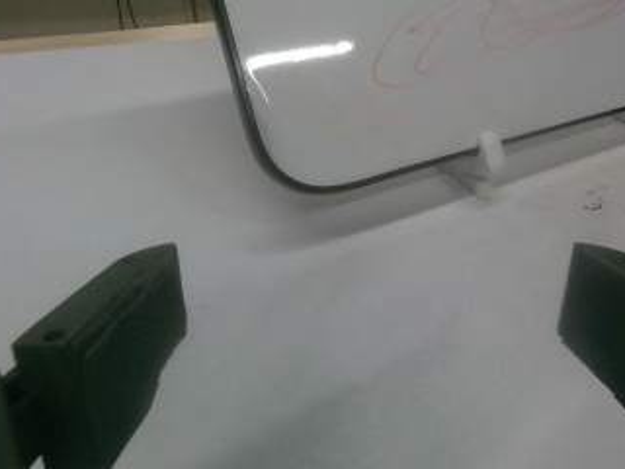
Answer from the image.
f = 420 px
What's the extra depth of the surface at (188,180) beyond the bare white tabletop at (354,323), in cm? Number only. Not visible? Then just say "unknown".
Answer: 5.9
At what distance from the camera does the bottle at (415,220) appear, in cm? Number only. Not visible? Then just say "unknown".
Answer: unknown
